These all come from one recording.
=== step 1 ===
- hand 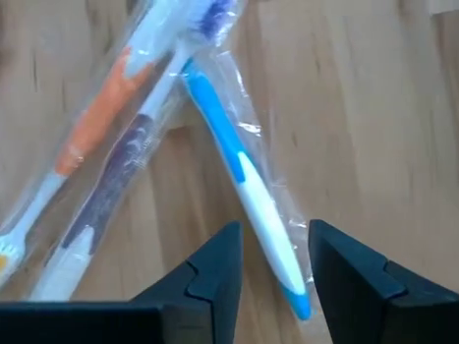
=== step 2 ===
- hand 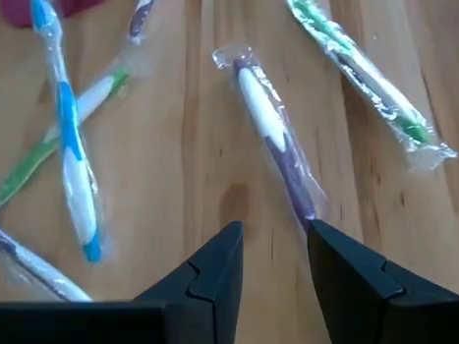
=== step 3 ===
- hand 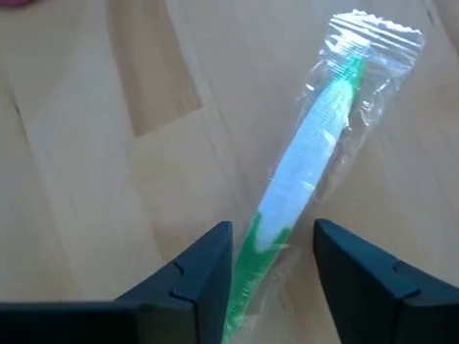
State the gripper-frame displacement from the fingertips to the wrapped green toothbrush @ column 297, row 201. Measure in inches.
right by 0.1 in / up by 0.8 in / back by 0.7 in
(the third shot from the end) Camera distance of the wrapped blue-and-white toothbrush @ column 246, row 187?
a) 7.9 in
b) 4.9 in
b
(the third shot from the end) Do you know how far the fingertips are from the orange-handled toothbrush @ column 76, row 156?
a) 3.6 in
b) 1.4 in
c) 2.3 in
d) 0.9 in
a
